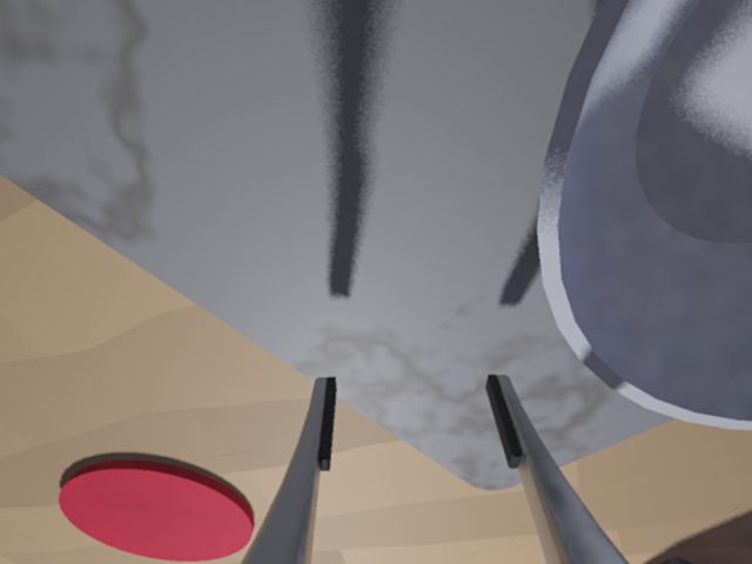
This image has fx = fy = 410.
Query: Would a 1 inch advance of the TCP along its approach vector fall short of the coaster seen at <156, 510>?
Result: no
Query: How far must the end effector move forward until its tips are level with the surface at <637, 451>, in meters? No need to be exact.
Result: 0.01 meters
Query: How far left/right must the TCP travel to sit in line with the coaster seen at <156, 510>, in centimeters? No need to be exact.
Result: 11 centimeters left
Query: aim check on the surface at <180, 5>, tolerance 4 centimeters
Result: no
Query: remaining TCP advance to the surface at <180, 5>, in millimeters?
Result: 16 millimeters
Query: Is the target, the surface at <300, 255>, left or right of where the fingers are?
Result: left
